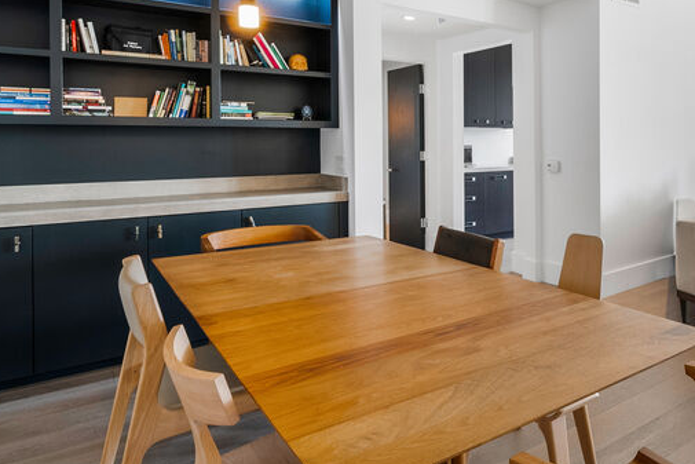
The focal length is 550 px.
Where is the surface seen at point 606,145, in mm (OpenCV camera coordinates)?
(2015, -665, 3840)

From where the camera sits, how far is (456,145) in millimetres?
5979

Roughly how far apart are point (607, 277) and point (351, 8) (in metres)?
2.75

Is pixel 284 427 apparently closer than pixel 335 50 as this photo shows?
Yes

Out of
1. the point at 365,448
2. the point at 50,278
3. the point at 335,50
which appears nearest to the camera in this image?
the point at 365,448

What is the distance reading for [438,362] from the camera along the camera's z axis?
3.86 feet

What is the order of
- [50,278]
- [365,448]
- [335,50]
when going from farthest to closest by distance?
1. [335,50]
2. [50,278]
3. [365,448]

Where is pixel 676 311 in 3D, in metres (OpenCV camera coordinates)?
(2.28, 0.57, 3.44)

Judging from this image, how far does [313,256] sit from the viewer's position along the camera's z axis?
2.37 meters

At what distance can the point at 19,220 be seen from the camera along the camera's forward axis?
311 centimetres

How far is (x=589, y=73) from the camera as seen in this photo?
12.6ft

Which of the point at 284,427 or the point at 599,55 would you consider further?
the point at 599,55

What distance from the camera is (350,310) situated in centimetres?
159

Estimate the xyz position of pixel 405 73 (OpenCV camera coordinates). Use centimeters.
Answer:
(70, -183, 612)

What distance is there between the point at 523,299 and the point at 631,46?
3.42m

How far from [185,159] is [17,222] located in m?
0.97

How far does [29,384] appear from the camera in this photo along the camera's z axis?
333 centimetres

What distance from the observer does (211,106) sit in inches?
142

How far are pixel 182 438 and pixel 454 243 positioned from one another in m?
1.35

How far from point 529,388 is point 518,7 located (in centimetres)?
403

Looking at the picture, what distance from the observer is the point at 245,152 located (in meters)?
3.98

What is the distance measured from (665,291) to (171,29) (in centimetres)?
397

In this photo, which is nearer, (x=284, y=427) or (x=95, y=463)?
(x=284, y=427)
